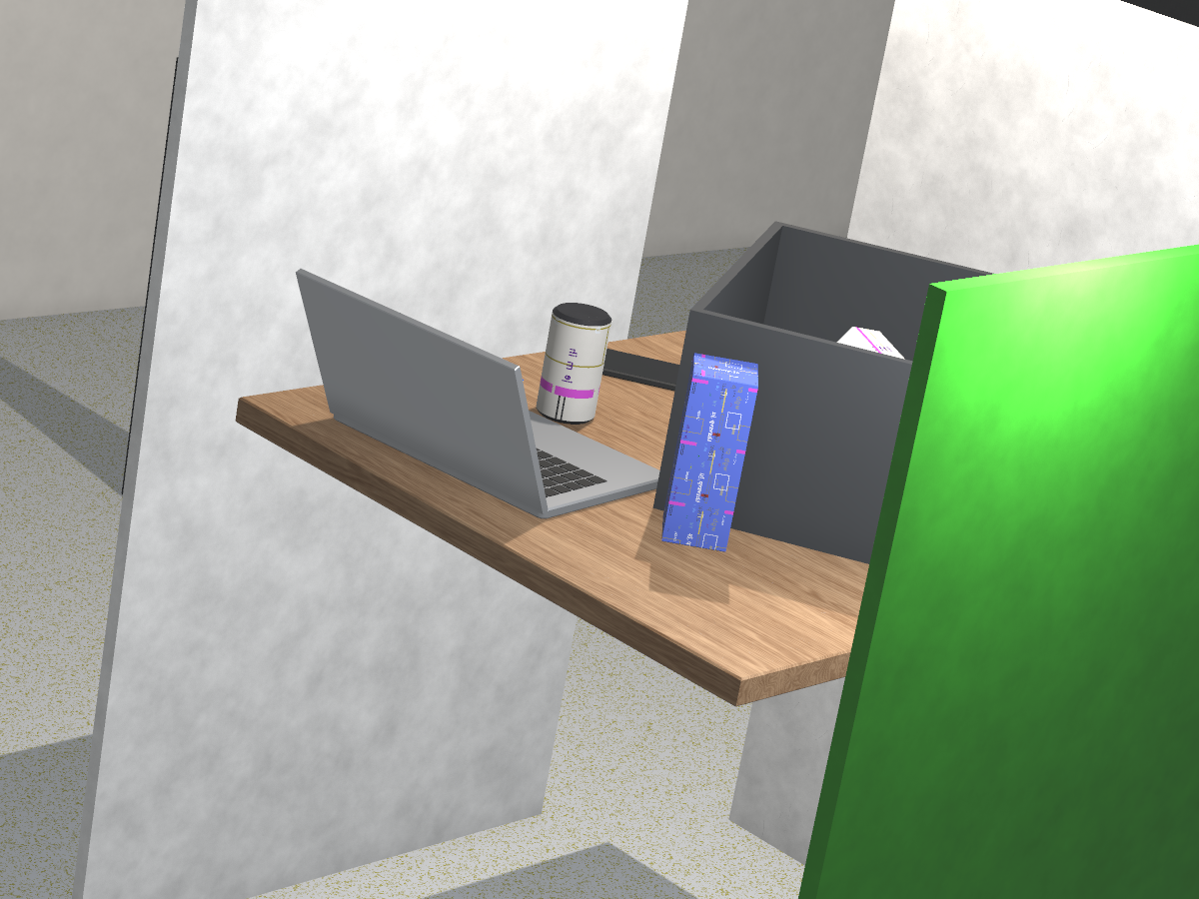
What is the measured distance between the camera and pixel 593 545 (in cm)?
325.7

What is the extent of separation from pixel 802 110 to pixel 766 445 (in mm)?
3778

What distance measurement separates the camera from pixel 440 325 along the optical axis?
3.872 metres

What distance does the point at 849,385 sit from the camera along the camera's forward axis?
3.286 m

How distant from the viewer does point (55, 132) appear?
575.1cm

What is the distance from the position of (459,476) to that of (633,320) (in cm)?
310.5

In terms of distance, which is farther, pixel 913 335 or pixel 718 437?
pixel 913 335

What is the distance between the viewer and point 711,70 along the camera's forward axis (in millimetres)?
6794

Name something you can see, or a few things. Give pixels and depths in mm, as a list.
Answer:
- can [574,363]: 3552 mm

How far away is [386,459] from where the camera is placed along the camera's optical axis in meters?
3.384

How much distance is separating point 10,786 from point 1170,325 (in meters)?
1.806

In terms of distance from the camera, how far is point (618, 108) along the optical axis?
395.4cm

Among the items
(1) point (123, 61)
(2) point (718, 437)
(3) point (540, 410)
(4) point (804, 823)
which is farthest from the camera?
(1) point (123, 61)

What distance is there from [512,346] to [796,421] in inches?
29.00

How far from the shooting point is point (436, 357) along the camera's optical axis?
10.686ft

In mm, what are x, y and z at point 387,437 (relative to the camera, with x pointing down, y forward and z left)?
(-13, 3416, 223)

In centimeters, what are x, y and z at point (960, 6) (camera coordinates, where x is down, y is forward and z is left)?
(-54.1, 396.8, -44.1)

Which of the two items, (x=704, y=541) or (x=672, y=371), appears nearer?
(x=704, y=541)
